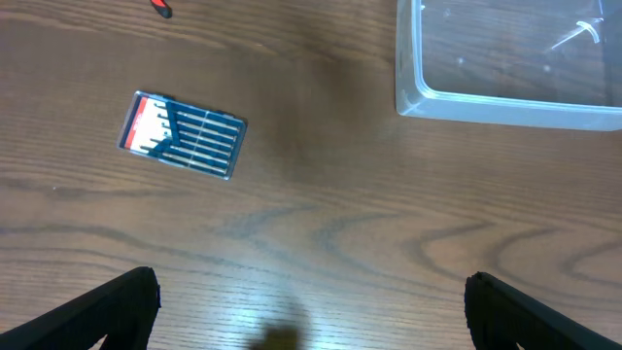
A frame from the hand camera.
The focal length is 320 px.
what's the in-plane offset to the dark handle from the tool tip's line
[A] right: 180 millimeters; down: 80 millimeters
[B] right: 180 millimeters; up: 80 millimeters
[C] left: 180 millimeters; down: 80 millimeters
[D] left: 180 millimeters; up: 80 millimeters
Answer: [D]
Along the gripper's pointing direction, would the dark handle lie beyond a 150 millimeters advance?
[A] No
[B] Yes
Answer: [B]
